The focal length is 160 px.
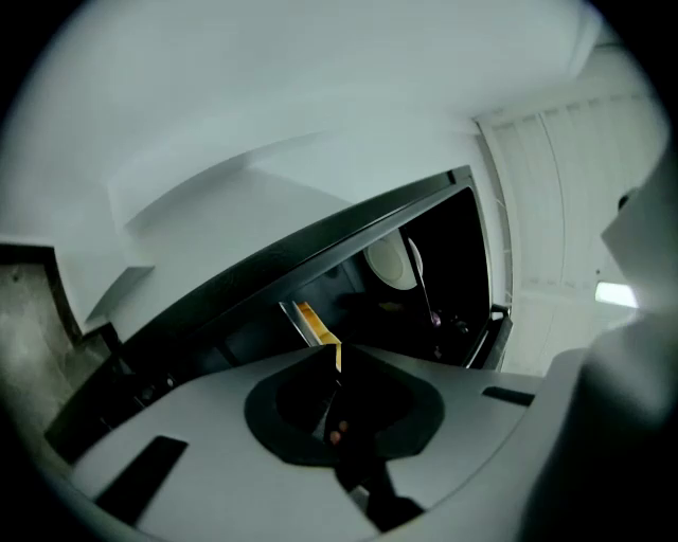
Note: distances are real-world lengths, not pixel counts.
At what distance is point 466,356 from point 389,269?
254mm

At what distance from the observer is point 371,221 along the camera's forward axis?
125 millimetres

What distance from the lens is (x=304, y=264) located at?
10.4cm

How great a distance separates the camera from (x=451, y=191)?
17.9cm

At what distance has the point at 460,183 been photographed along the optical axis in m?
0.19

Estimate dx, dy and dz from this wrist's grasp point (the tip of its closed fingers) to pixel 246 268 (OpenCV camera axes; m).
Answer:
(-0.064, -0.053, -0.019)

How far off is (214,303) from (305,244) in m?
0.07

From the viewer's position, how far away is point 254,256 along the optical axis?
0.09 metres

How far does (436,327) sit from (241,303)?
1.176 ft

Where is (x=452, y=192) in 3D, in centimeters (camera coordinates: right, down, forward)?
(15.8, -10.4, 18.0)

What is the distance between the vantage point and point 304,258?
0.10 meters

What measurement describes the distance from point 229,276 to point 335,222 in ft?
0.26

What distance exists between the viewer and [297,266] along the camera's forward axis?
0.337 feet

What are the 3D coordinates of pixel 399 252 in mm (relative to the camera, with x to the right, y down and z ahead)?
(107, -27, 264)

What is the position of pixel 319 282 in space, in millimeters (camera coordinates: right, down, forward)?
(-50, 39, 434)

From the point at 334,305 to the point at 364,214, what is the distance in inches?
14.53

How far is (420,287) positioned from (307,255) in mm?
237

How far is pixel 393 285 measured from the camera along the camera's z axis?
33.3cm

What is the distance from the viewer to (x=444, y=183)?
0.17 meters
